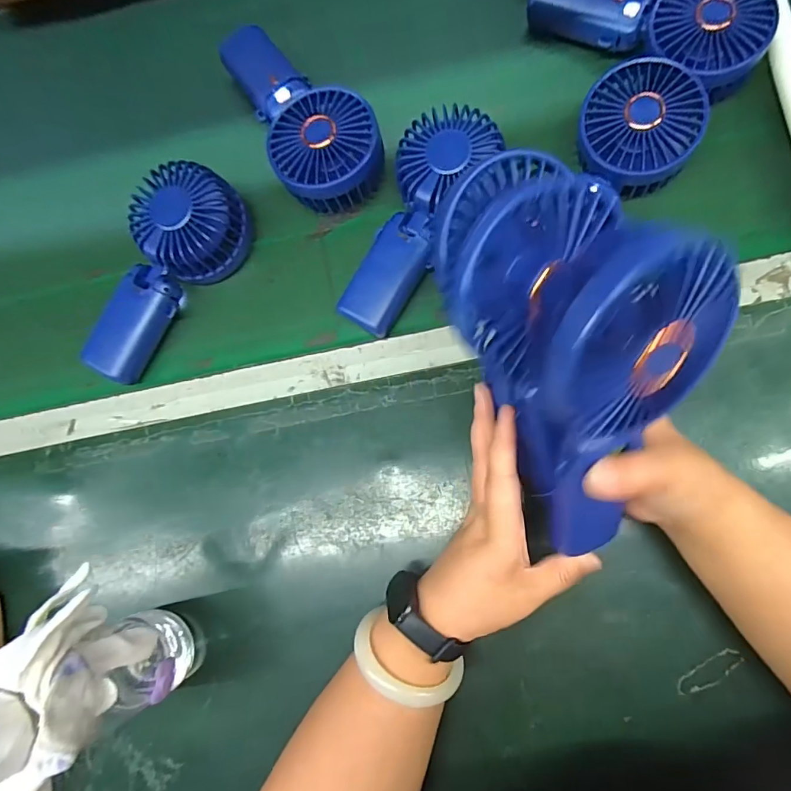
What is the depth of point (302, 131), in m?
0.36
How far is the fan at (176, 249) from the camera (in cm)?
38.8
